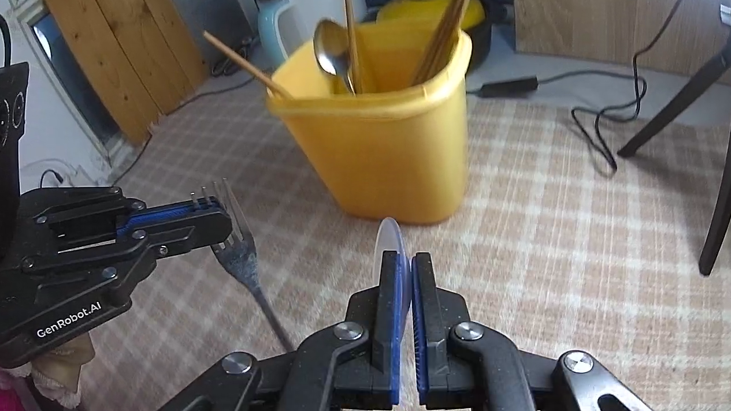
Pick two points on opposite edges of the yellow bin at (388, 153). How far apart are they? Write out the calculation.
True span ≈ 17.0 cm
Edges: (364, 217), (370, 24)
Span in pixels = sqrt((370 - 364)^2 + (217 - 24)^2) = 193 px
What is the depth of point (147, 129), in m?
0.56
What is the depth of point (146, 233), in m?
0.13
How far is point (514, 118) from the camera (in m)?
0.38
